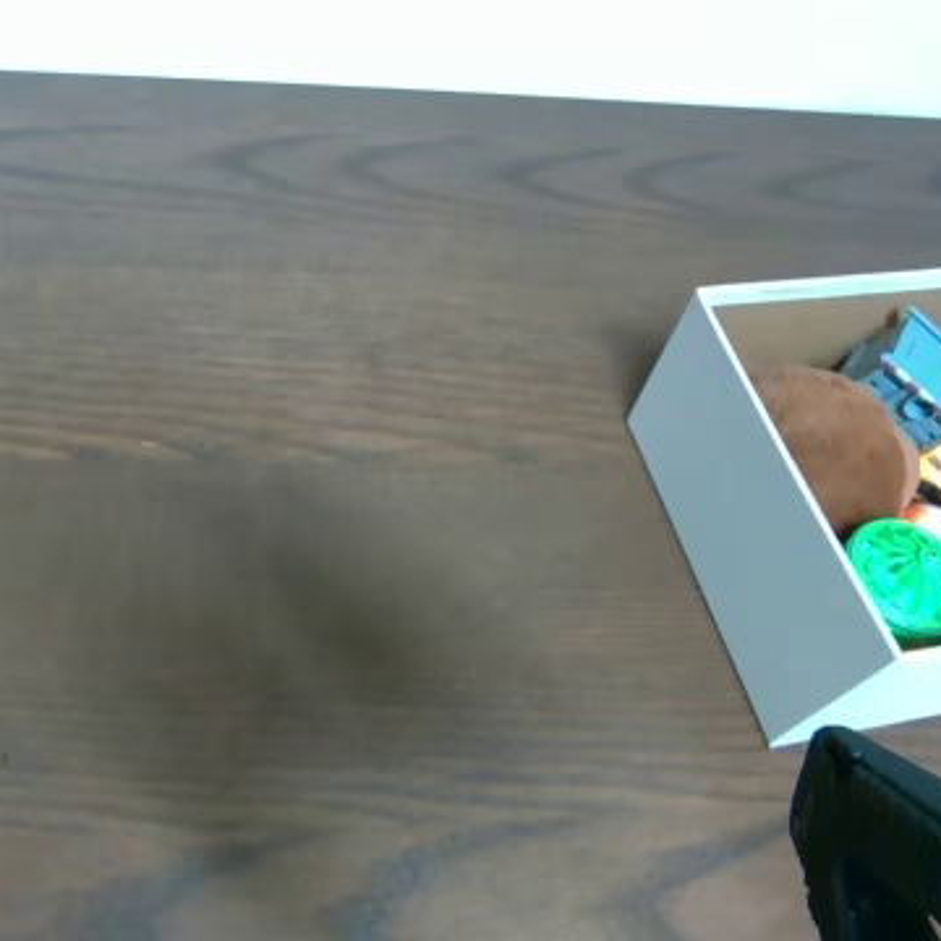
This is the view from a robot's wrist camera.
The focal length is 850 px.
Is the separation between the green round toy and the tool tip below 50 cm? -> Yes.
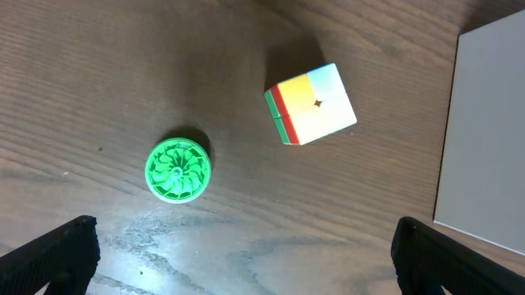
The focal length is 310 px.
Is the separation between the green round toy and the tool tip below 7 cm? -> No.
